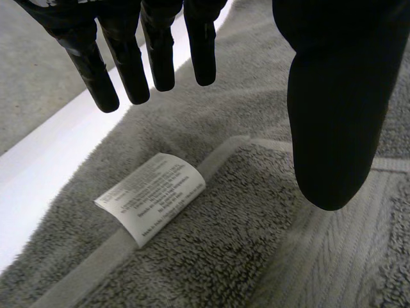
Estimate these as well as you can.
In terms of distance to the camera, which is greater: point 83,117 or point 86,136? Point 83,117.
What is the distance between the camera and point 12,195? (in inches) 13.3 inches.
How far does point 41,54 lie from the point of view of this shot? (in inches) 18.7 inches.
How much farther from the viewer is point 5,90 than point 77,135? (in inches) 2.8 inches.
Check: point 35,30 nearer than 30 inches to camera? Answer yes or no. Yes.
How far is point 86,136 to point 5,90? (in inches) 9.0 inches.
